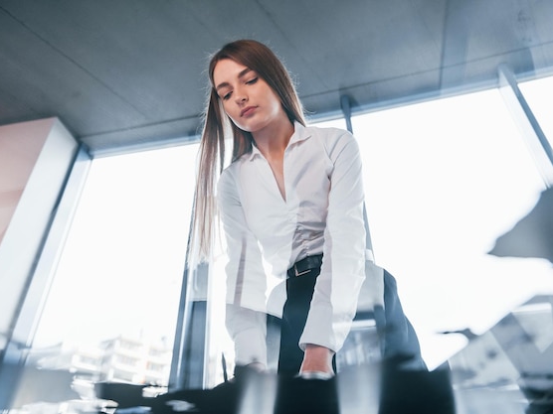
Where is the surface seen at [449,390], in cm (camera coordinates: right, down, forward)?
(29, 30, 60)

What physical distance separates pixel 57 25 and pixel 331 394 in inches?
62.4

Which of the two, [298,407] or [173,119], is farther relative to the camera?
[173,119]

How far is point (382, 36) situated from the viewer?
121 cm

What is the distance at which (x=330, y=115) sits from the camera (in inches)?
39.9

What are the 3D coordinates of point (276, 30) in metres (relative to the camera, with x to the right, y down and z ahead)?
(0.00, -0.61, 1.24)

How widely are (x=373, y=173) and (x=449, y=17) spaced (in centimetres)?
66

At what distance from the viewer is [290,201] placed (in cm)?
79

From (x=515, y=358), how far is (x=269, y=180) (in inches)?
23.0

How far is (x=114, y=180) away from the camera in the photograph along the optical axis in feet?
4.09

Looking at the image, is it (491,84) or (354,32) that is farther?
(354,32)

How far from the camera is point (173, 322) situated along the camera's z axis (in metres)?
0.91

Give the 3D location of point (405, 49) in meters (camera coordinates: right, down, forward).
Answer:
(0.42, -0.52, 1.17)

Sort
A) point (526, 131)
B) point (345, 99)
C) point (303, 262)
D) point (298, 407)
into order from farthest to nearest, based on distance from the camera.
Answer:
point (345, 99), point (526, 131), point (303, 262), point (298, 407)

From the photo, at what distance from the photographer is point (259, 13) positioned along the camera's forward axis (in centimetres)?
127

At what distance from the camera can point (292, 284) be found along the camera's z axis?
713 mm

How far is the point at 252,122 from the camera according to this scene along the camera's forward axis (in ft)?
2.89

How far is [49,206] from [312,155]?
0.96 meters

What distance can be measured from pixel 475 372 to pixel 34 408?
3.13ft

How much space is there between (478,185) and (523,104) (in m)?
0.28

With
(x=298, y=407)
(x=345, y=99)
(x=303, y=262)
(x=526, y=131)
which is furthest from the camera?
(x=345, y=99)

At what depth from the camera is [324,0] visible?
50.5 inches

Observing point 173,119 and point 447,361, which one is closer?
point 447,361
